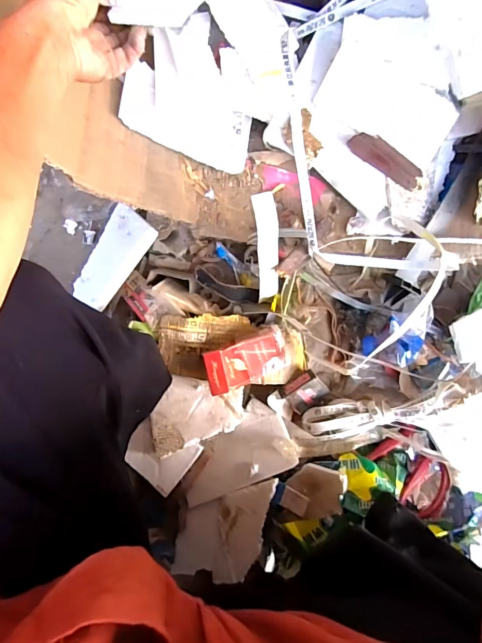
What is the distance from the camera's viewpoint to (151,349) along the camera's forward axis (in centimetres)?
50.3

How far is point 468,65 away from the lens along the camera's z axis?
0.298 m

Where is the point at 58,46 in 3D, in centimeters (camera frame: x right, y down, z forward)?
(-13.3, -20.0, 28.5)

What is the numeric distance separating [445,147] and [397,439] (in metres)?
0.401

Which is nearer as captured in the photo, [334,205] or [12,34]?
[12,34]

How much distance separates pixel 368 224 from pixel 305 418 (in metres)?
0.289

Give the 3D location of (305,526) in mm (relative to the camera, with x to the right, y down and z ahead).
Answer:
(79, 250, 477)

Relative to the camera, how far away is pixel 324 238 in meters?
0.558

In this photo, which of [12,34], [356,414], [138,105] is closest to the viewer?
[12,34]

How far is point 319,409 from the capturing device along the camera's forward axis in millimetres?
547

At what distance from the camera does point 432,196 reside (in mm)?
531

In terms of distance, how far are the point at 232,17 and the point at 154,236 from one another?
282 millimetres

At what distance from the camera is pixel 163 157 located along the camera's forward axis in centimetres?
52.7

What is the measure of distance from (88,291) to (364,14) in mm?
513

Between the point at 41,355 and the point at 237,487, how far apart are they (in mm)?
346

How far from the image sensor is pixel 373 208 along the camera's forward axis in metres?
0.545

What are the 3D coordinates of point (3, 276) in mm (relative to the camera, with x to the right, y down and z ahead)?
(-135, -25, 222)

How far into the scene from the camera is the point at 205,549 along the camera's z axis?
1.708 feet

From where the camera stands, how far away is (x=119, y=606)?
171mm

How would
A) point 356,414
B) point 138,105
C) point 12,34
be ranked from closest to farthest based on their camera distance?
point 12,34 < point 138,105 < point 356,414

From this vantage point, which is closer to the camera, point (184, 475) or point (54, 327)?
point (54, 327)

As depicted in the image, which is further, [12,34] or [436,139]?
[436,139]

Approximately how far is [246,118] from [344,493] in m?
0.507
